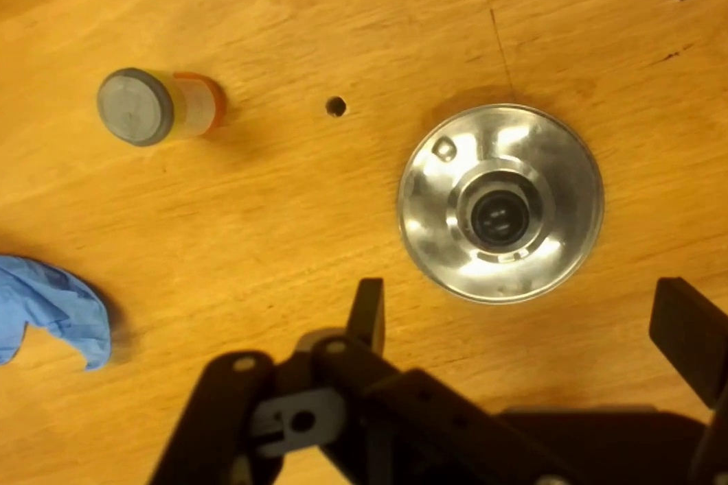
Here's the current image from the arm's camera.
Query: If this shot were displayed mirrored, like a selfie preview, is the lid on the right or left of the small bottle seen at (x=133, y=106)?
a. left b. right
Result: a
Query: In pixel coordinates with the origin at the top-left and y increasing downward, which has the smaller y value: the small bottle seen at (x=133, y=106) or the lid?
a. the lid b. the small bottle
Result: b
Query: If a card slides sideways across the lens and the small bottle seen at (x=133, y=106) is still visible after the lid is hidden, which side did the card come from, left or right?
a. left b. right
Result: b
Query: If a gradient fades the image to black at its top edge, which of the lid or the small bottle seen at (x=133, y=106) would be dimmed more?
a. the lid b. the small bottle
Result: b
